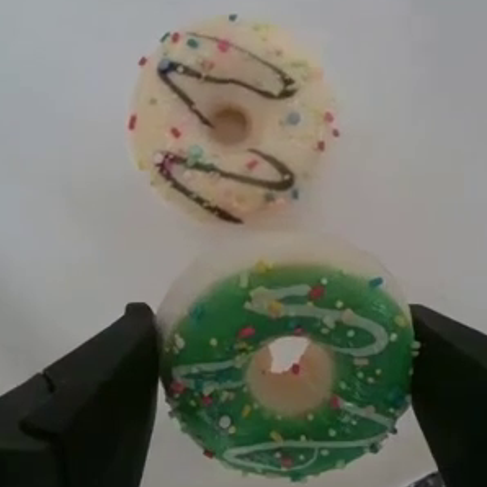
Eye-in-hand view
The green mini donut seen at (288, 419) vs the cream mini donut seen at (231, 123), which is nearer the lens?
The green mini donut
how far is it the cream mini donut seen at (231, 123) to the green mini donut seen at (288, 419)
Answer in mm.
63 mm
For my lab report, what is the width of the cream mini donut seen at (231, 123) in mm?
45 mm
Quick check: width of the green mini donut seen at (288, 419) in mm?
44 mm
